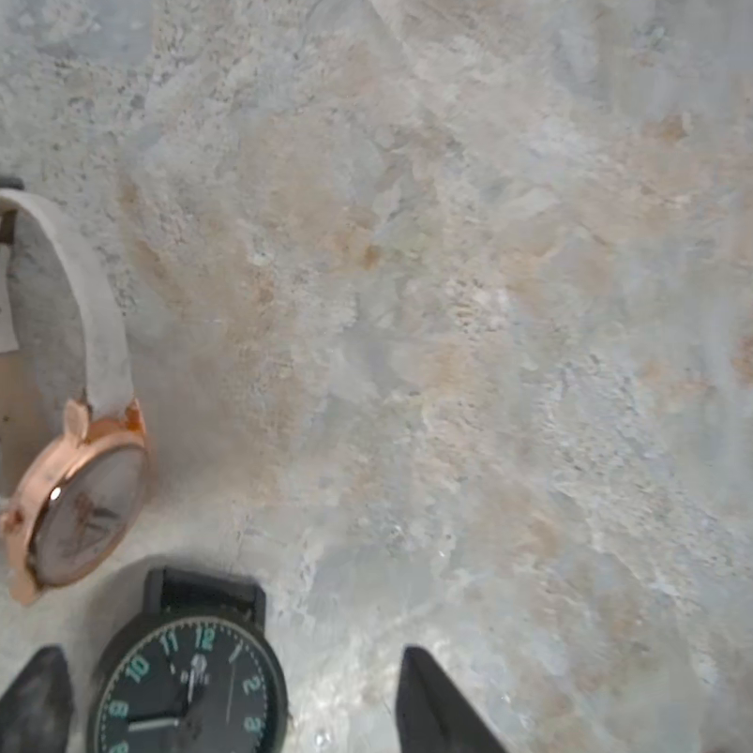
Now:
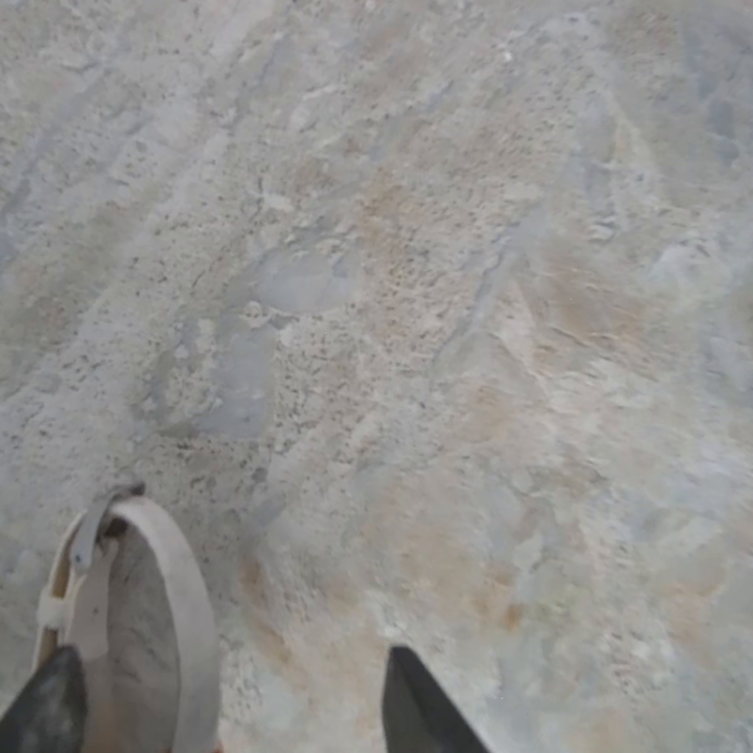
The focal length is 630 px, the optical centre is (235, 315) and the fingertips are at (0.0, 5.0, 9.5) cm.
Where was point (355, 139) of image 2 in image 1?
out of view
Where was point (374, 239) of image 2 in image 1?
out of view
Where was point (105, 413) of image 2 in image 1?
out of view
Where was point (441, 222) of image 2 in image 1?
out of view
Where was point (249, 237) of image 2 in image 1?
out of view
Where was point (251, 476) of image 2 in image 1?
[129, 102]
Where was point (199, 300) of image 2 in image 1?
out of view
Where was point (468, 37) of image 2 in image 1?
out of view
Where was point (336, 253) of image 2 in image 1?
out of view
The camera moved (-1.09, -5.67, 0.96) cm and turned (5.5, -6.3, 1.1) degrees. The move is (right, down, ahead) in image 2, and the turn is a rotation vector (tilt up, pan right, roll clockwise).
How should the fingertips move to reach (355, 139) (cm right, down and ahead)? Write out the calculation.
Same point in image 1: out of view, so can't triangulate
Estimated depth ≈ 13.1 cm
Right of the camera ≈ 2.5 cm
Down from the camera ≈ -3.4 cm
From the fingertips = (right, down, depth) − fingertips = (2.5, -3.4, 13.1) − (0.0, 5.0, 9.5) = (2.5, -8.4, 3.6) cm
If I closed now, would that point be between the fingertips? no
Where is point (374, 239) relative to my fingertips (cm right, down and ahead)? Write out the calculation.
Same point in image 1: out of view, so can't triangulate
Estimated depth ≈ 12.9 cm
Right of the camera = (x − centre x) × depth / focal length = (374 − 235) × 12.9 / 630 = 2.8 cm
Down from the camera = (y − centre y) × depth / focal length = (239 − 315) × 12.9 / 630 = -1.6 cm
From the fingertips = (right, down, depth) − fingertips = (2.8, -1.6, 12.9) − (0.0, 5.0, 9.5) = (2.8, -6.6, 3.4) cm
If I closed now, would that point be between the fingertips? no
